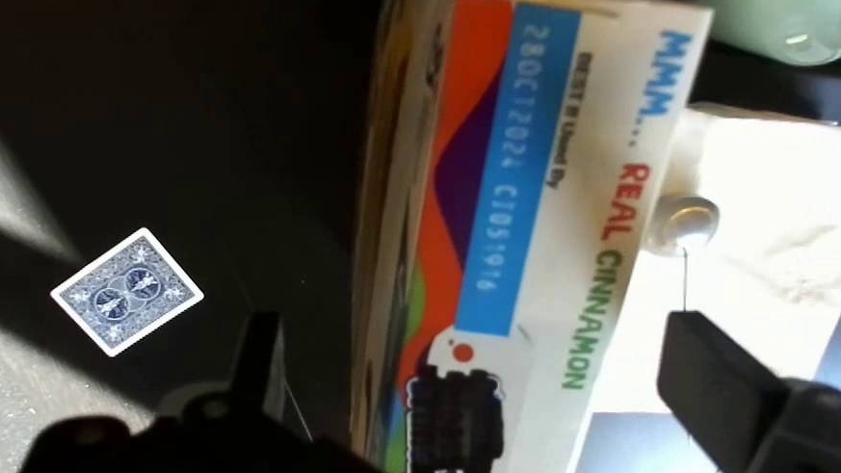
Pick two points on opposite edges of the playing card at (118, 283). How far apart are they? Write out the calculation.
Physical size ≈ 6.4 cm
Edge pixels: (100, 256), (152, 331)
Size in the image = √((152 − 100)² + (331 − 256)²) = 91 px
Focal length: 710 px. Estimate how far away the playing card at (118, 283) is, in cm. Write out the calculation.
Distance from the camera = focal length × physical size ÷ size in the image = 710 × 6.4 ÷ 91 = 49.9 cm
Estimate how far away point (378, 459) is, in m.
0.184
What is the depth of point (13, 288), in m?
0.491
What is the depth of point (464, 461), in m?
0.174
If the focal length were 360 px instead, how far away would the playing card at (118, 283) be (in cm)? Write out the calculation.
Distance from the camera = focal length × physical size ÷ size in the image = 360 × 6.4 ÷ 91 = 25.3 cm
